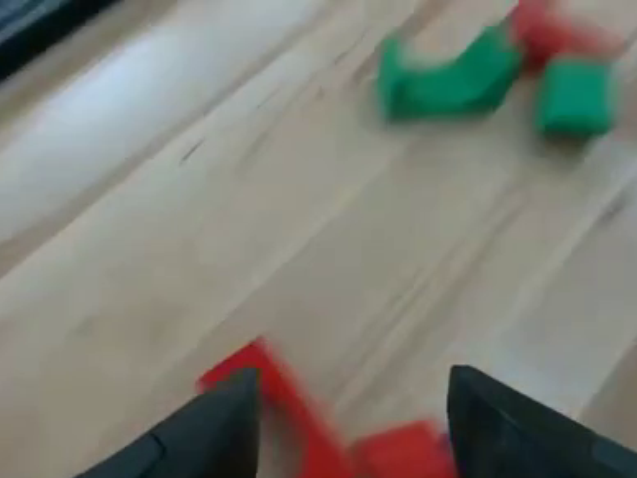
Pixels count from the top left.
pre-approach end effector alignment for the green cube at x=577, y=87 (inches; count right and down as positive)	+4.4, -2.5
the red block at x=404, y=460 distance from fingertips (inches)	3.5
